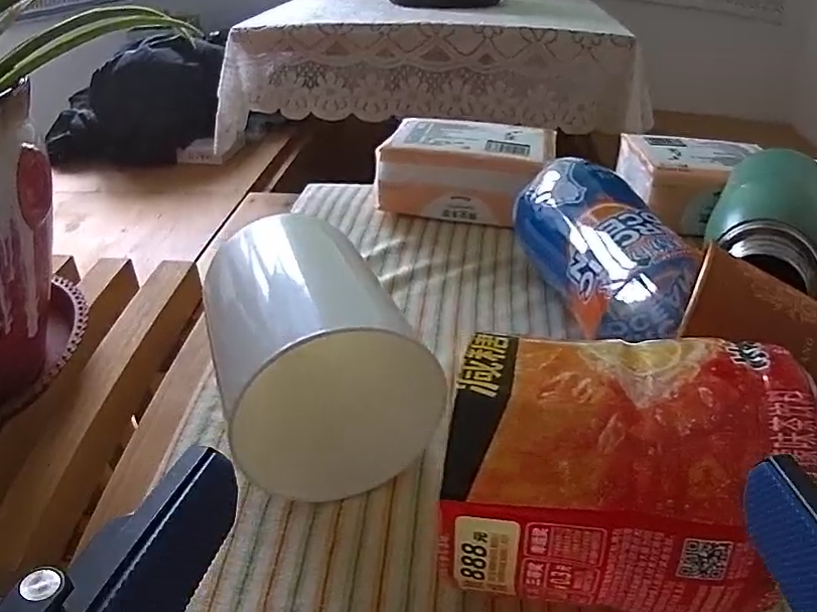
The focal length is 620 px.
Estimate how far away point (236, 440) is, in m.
0.174
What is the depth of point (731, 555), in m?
0.131
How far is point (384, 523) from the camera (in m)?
0.201
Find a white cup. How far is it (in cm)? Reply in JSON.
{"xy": [334, 394], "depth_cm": 18.4}
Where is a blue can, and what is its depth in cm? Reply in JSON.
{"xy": [626, 276], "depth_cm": 24.6}
